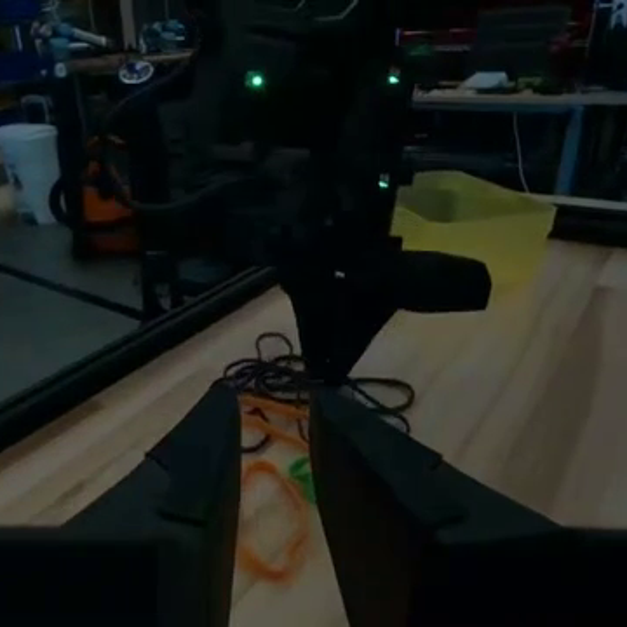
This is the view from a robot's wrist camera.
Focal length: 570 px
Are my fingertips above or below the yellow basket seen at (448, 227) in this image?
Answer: below
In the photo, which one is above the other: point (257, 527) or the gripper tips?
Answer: the gripper tips
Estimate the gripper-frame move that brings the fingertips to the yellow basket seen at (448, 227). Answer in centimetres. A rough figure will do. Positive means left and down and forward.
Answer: -18, 4, 41
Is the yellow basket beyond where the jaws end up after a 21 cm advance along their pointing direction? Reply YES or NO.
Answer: YES
